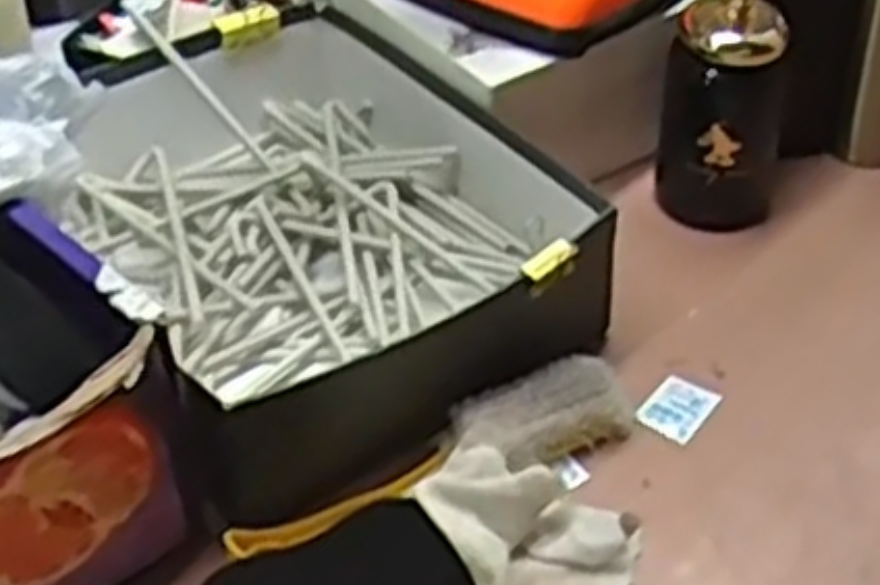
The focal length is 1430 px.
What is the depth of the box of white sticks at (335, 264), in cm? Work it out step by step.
Edge pixels: (69, 221), (616, 221)
Physical size ≈ 32.7 cm
Size in the image = 616 - 69 = 547 px
Distance = focal length × physical size / size in the image = 1430 × 32.7 / 547 = 85.5 cm
